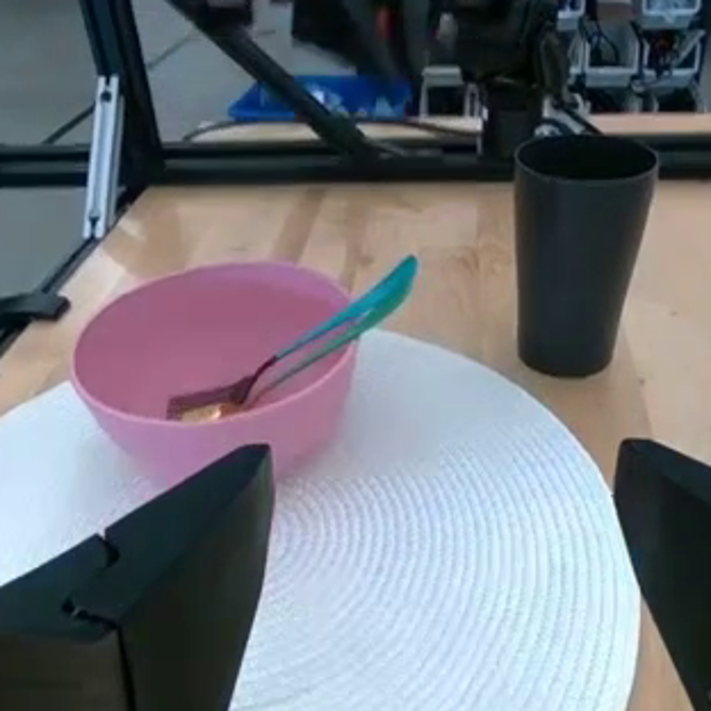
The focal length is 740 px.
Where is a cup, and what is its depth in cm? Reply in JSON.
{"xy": [591, 238], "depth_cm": 39.4}
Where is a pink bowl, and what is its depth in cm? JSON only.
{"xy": [197, 327], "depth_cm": 43.0}
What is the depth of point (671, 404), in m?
0.420
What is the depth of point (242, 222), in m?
0.651
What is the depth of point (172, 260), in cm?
60.3
